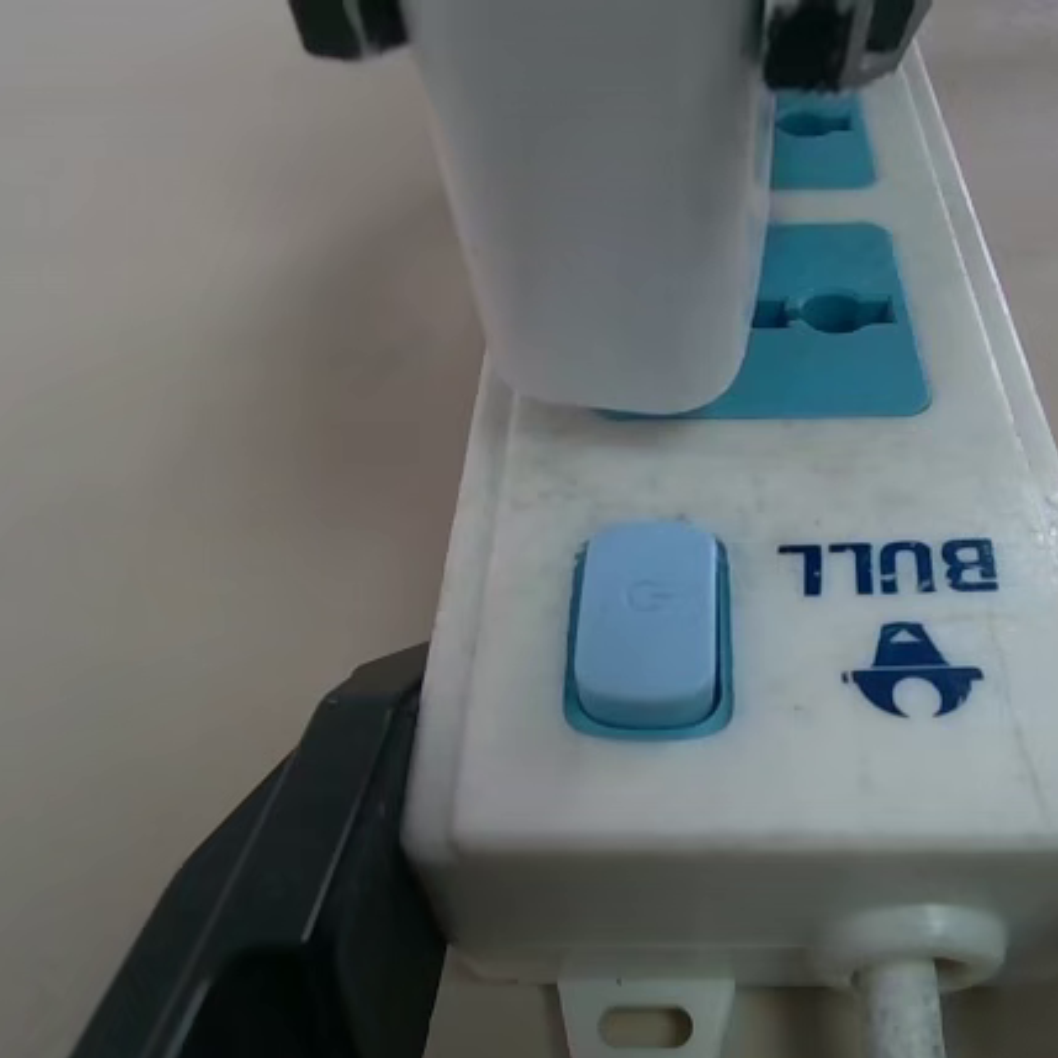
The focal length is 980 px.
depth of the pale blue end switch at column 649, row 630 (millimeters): 76
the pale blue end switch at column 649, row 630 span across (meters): 0.011
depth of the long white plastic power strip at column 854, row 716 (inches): 3.0
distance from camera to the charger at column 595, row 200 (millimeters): 70
